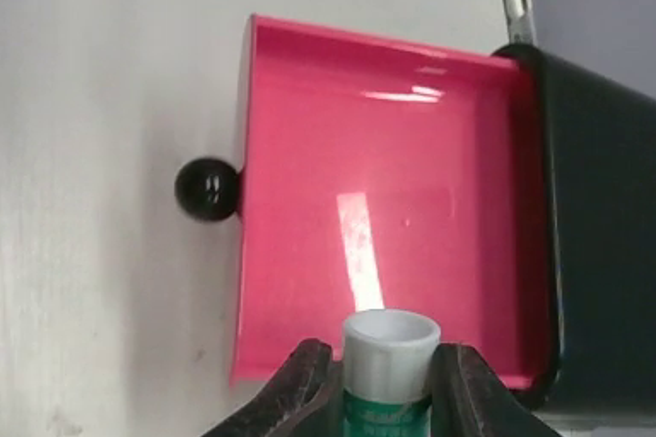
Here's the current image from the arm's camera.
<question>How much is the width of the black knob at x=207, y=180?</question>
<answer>Something like 1.1in.</answer>
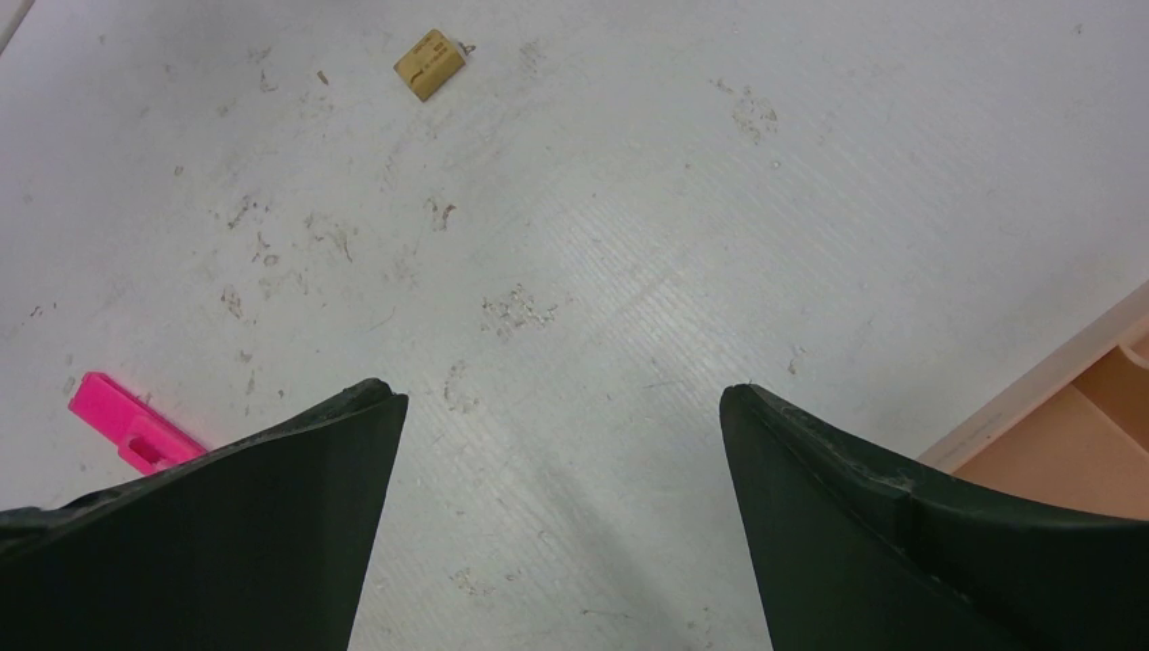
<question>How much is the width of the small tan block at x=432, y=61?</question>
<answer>Something like 1.2in.</answer>
